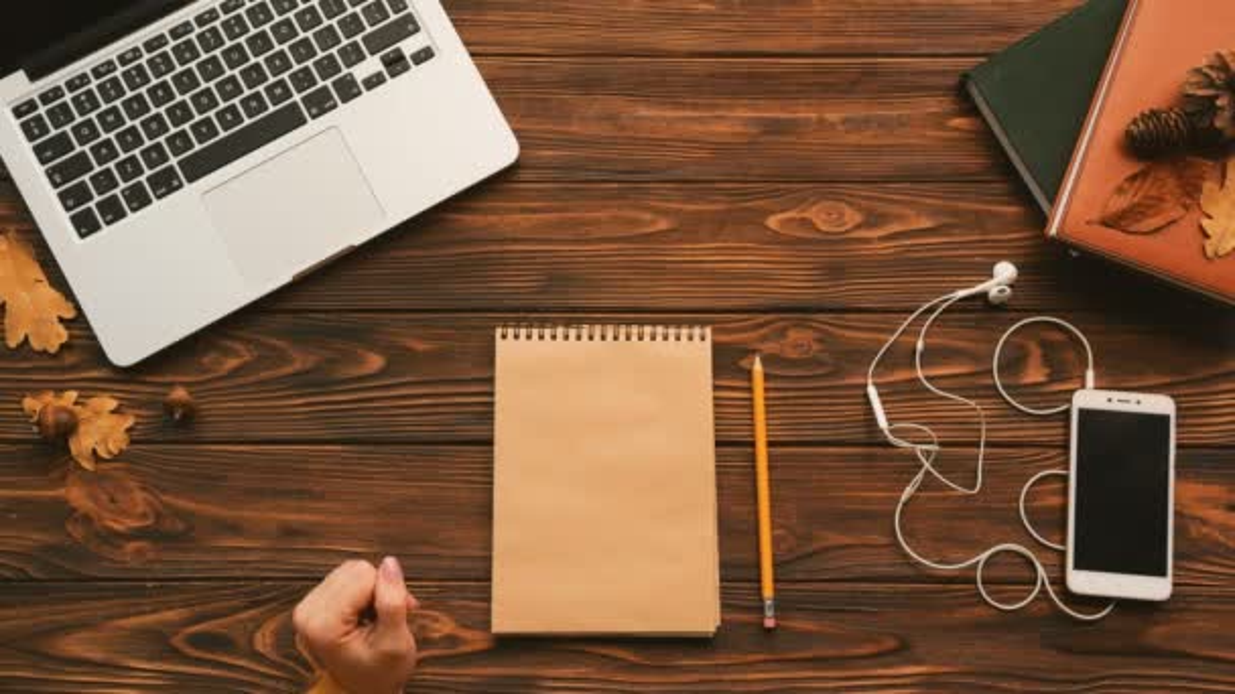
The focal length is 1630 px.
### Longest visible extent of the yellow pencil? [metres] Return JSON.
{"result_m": 0.18}

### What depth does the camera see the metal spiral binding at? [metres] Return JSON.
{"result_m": 1.12}

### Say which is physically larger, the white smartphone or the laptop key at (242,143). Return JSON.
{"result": "white smartphone"}

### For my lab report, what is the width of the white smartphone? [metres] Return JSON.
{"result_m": 0.07}

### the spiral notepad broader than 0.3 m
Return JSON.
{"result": false}

